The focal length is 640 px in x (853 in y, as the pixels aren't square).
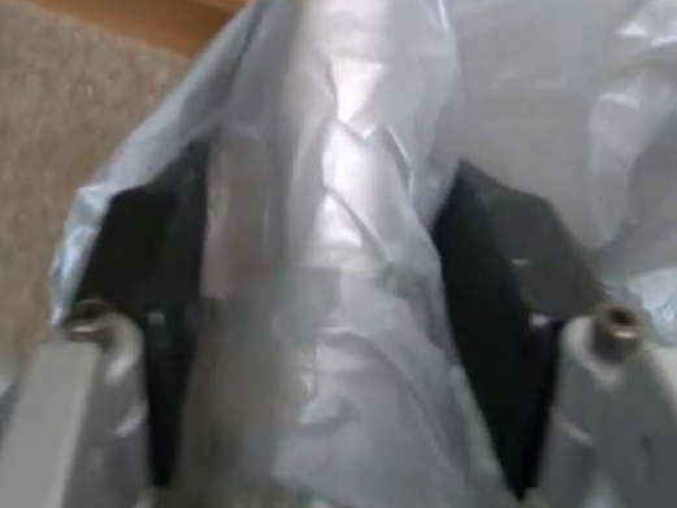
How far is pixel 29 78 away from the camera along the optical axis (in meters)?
0.38

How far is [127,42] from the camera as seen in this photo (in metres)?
0.42

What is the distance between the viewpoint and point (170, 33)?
0.40 metres

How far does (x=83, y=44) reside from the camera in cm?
39.7

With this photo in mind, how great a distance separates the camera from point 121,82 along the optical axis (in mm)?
400

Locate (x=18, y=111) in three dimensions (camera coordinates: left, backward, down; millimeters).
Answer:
(196, -366, -65)

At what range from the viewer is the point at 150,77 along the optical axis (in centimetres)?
41.0

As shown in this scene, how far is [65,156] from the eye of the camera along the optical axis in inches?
14.60

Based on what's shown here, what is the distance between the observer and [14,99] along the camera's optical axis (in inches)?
14.46

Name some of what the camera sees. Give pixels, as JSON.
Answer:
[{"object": "garbage bag", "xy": [374, 147]}]

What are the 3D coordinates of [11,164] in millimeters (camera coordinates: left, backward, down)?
(194, -356, -39)
